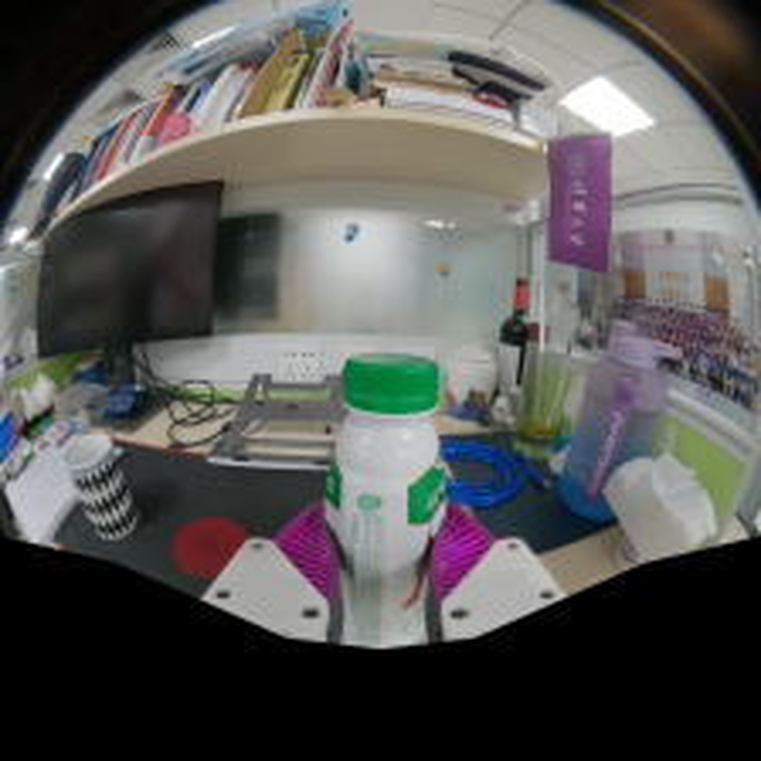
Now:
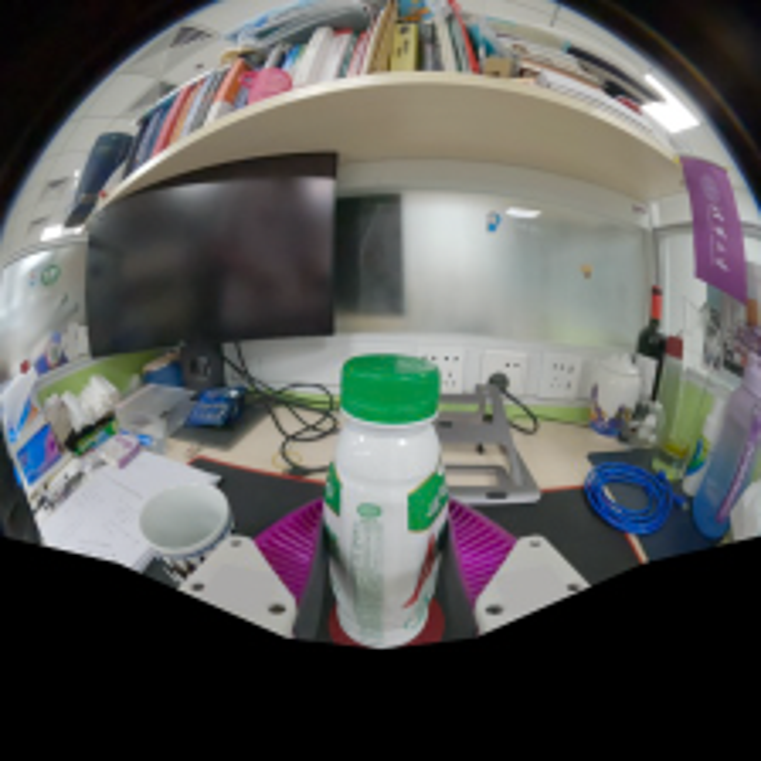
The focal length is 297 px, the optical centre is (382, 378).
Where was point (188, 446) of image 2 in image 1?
[104, 431]
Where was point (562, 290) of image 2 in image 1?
[417, 289]
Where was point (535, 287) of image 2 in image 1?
[389, 288]
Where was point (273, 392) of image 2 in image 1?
[170, 388]
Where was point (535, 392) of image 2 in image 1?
hidden
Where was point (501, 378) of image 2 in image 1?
hidden
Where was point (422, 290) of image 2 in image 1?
[287, 296]
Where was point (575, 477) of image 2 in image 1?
hidden
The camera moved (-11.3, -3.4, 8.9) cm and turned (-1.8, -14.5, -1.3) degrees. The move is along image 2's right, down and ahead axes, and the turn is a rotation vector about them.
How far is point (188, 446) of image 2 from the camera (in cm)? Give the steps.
Same point in image 1: (104, 431)
Lens distortion: too large to triangulate
Depth by eye: about 40.4 cm
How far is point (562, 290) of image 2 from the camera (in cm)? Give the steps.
Same point in image 1: (417, 289)
Lens distortion: too large to triangulate
Depth by eye: about 45.9 cm
